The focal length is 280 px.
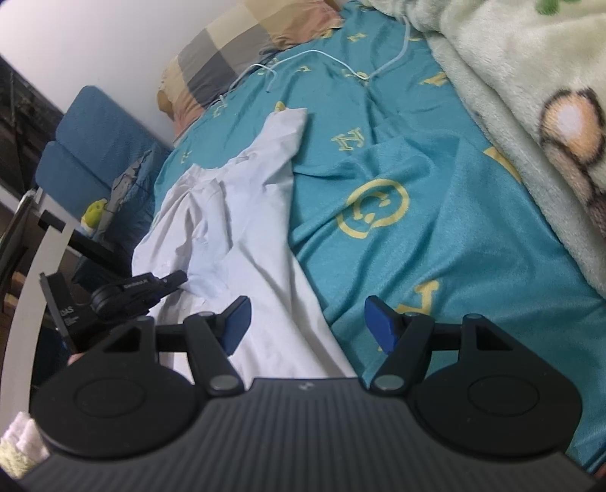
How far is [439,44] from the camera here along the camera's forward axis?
0.845ft

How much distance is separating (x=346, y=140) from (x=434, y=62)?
7.97 inches

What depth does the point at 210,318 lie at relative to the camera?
0.298 feet

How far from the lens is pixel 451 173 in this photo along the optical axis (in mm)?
228

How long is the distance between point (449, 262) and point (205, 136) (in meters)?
0.71

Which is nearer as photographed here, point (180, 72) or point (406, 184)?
point (406, 184)

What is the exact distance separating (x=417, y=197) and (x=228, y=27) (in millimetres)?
986

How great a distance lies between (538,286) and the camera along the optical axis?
0.15 metres

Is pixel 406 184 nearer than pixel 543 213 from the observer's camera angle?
No

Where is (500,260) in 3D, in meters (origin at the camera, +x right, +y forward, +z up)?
(0.140, 0.169, -0.021)

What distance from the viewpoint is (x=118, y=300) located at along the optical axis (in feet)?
0.81

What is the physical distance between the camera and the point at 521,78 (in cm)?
11.7

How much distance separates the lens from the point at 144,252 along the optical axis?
1.650 feet

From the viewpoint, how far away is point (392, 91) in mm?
379

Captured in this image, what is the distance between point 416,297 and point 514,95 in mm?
156

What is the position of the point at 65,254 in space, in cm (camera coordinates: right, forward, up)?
(-146.0, 122.9, -13.6)

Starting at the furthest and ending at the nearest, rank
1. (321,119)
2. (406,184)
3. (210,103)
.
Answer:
(210,103)
(321,119)
(406,184)
